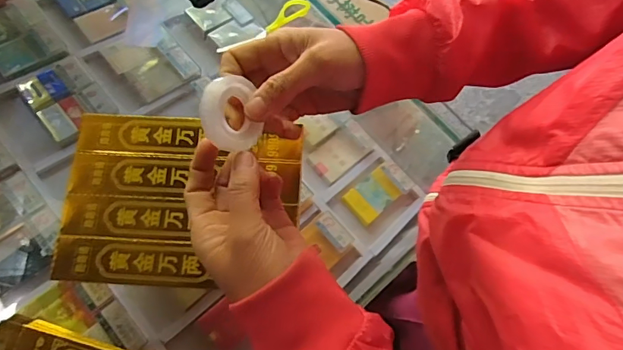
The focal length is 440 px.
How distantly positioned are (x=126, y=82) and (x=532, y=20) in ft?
1.77

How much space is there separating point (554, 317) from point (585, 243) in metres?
0.04

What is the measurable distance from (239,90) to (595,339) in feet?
0.77

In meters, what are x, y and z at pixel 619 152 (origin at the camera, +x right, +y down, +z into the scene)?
(0.145, -0.011, 0.215)

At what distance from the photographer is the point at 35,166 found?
55.1cm

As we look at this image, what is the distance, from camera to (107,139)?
1.468 ft

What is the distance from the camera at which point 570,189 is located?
9.28 inches

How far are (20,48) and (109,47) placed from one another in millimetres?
117

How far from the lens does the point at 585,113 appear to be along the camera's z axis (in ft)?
0.77

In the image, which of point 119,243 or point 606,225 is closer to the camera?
point 606,225

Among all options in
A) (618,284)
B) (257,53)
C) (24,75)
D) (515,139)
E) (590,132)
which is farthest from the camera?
(24,75)

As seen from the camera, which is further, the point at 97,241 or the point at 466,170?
the point at 97,241

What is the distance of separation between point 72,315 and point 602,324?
50.0 centimetres

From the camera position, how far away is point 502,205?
0.27 metres

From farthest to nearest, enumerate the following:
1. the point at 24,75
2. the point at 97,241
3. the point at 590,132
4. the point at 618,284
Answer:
the point at 24,75
the point at 97,241
the point at 590,132
the point at 618,284

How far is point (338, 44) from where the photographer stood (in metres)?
0.30

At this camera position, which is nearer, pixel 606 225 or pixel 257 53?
pixel 606 225

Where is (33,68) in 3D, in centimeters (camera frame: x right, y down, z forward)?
(-39.2, -15.0, 59.3)

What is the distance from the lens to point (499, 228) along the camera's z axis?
255 millimetres

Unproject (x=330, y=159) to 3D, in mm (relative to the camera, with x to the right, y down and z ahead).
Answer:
(29, -25, 685)

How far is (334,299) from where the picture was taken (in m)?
0.28

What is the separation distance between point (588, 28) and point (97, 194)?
17.76 inches

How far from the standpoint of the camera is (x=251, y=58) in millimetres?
318
